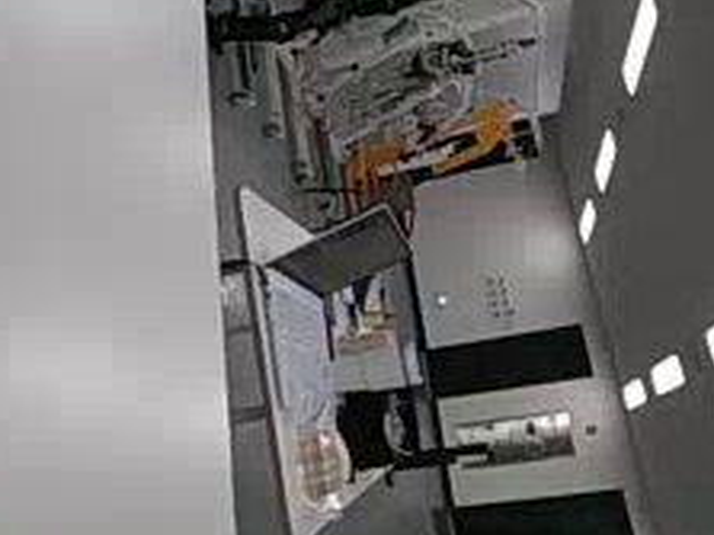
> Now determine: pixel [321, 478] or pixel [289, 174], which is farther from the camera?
Pixel [289, 174]
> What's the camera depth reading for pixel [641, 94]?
~614 cm
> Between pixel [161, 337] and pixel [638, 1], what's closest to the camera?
Pixel [161, 337]
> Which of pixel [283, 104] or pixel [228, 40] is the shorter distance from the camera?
Pixel [228, 40]
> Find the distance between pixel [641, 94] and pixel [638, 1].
~84 cm
